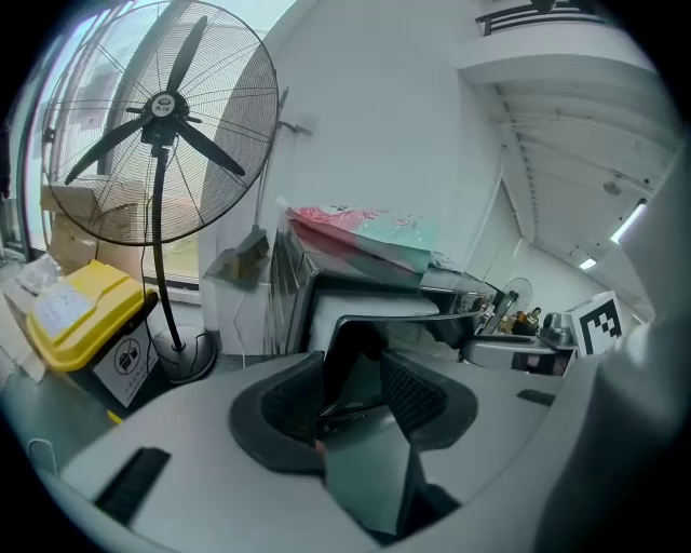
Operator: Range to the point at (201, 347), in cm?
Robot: Looks like 66.3 centimeters.
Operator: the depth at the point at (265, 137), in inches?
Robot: About 17.7 inches.
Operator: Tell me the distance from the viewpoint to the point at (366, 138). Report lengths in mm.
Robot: Roughly 700 millimeters.
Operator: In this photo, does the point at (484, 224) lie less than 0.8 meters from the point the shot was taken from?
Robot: Nope.
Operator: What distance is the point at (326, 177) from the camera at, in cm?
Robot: Around 72.9 centimeters.
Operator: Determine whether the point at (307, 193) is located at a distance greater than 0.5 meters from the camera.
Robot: Yep.
